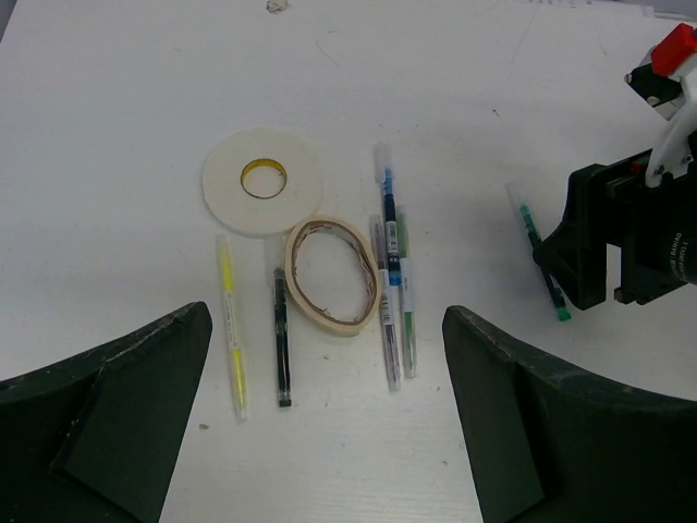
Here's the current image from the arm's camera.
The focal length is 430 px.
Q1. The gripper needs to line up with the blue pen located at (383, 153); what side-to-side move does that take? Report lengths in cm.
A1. 4.6 right

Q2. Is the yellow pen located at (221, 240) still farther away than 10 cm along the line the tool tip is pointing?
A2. Yes

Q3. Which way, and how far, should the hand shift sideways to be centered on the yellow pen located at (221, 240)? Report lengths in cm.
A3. 9.8 left

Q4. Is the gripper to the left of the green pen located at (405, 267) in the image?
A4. Yes

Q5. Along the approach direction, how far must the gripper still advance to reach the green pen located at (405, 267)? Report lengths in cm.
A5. 15.6

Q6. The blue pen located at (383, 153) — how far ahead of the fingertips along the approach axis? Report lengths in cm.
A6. 26.7

